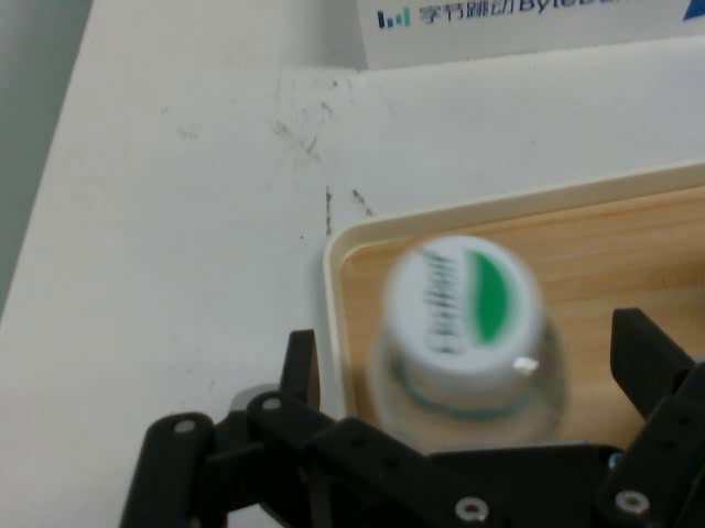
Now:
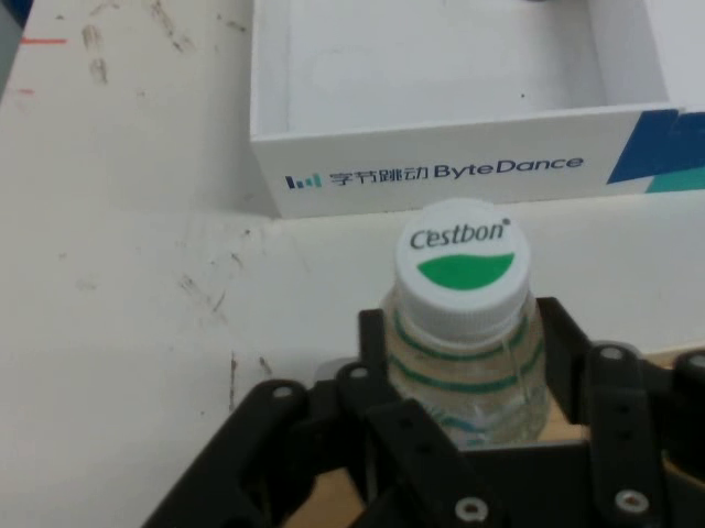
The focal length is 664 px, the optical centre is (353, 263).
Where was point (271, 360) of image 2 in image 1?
[364, 192]
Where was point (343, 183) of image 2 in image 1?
[431, 20]
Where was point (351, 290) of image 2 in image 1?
[439, 128]
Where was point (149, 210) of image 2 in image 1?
[241, 70]
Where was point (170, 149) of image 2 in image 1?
[257, 16]
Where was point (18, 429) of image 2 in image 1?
[131, 257]
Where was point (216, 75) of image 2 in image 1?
out of view
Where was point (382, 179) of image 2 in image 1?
[469, 15]
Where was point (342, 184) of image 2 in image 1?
[430, 21]
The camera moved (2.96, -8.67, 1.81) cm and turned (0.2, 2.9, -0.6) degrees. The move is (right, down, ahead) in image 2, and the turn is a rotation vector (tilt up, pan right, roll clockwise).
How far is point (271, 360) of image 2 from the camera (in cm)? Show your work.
Match in image 1: (364, 192)
Lens distortion: small
Corrected for the turn = (364, 192) rotated by (-0.2, -2.9, 0.6) degrees = (331, 194)
Disparity in y = 194 - 360 = -166 px
Pixels from centre = 194 - 263 = -69 px
Depth = (focal length × move down - pixels from centre × move ahead) / disparity = (664 × (-8.67) - (-69) × 1.81) / (-166) = (-5756.88 - (-124.89)) / (-166) = -5631.99 / (-166) = 33.9 cm
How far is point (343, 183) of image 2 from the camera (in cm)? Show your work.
Match in image 1: (431, 20)
Lens distortion: small
Corrected for the turn = (431, 20) rotated by (-0.2, -2.9, 0.6) degrees = (400, 24)
Disparity in y = 24 - 183 = -159 px
Pixels from centre = 24 - 263 = -239 px
Depth = (focal length × move down - pixels from centre × move ahead) / disparity = (664 × (-8.67) - (-239) × 1.81) / (-159) = (-5756.88 - (-432.59)) / (-159) = -5324.29 / (-159) = 33.5 cm
